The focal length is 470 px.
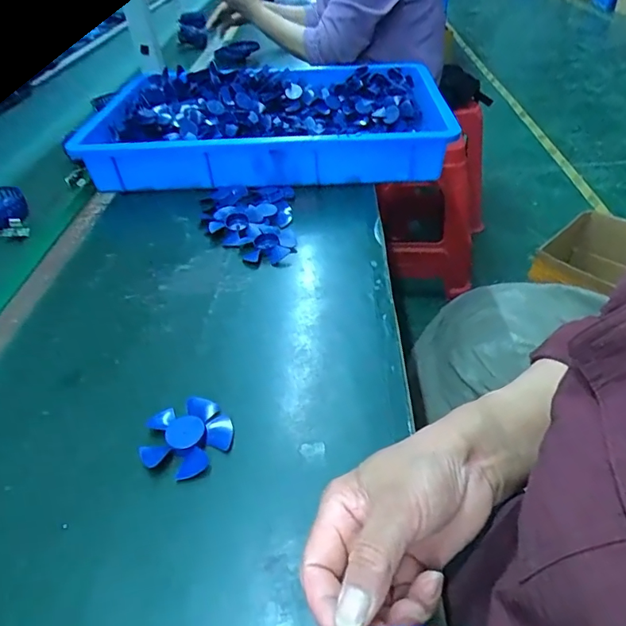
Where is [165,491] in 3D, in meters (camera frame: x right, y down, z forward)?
(-0.111, 0.135, 0.357)

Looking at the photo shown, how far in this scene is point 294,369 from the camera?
1.457 feet

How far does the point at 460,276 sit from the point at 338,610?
55.85 inches

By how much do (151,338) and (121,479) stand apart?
16.8cm

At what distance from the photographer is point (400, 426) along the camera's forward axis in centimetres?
38.8

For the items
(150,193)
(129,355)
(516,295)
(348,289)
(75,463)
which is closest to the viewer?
(75,463)

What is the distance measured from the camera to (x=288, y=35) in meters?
1.529

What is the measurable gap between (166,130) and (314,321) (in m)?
0.526

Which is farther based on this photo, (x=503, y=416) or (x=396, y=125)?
(x=396, y=125)

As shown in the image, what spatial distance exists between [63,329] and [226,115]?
0.473m

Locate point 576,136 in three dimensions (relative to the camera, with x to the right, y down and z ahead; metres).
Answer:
(1.226, -0.823, 2.198)

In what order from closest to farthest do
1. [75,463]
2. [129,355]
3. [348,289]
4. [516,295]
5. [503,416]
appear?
[503,416]
[75,463]
[129,355]
[348,289]
[516,295]

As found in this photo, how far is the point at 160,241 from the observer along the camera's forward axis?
0.631m

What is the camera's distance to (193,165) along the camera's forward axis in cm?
69.4

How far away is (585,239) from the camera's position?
4.563 feet

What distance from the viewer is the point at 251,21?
1.434 meters

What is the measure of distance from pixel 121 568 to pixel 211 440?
0.348 feet

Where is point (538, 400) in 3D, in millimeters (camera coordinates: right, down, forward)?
(144, 56, 302)

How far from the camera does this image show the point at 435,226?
1622 millimetres

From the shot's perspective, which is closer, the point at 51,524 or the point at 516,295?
the point at 51,524

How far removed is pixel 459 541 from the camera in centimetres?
26.6

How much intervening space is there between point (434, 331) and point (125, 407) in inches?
29.03

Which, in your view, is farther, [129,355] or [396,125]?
[396,125]
